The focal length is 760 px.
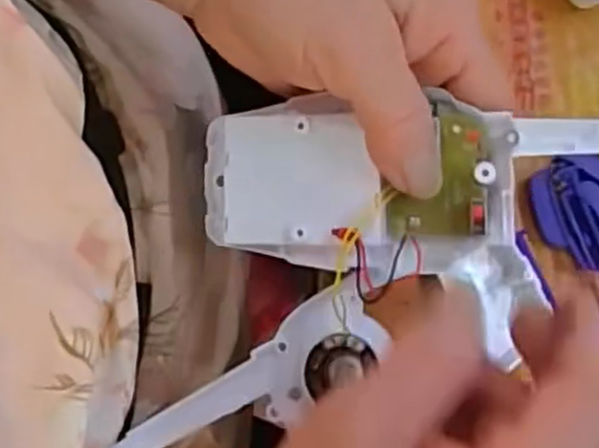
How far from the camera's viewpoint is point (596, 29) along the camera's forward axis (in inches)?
12.85

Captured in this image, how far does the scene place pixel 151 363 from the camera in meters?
0.305

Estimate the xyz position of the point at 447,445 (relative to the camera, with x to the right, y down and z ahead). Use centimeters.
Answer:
(3.9, 5.8, 20.7)

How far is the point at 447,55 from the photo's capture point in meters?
0.244

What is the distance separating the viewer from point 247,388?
275 millimetres

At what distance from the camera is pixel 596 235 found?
31.0 cm

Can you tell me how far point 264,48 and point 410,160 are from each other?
0.059 m

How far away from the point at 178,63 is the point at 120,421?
0.539 ft

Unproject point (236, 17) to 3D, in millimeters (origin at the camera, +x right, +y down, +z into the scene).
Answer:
(-20, -66, 240)

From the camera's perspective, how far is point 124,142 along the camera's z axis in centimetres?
30.4

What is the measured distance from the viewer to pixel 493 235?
0.261m

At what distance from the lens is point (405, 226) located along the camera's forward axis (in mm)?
269

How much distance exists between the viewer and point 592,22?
1.070ft

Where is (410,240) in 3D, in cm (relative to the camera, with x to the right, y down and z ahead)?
(3.9, 0.5, 27.1)

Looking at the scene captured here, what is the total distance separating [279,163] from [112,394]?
9.4 cm

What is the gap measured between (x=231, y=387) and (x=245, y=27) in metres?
0.124

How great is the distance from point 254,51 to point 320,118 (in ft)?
0.111
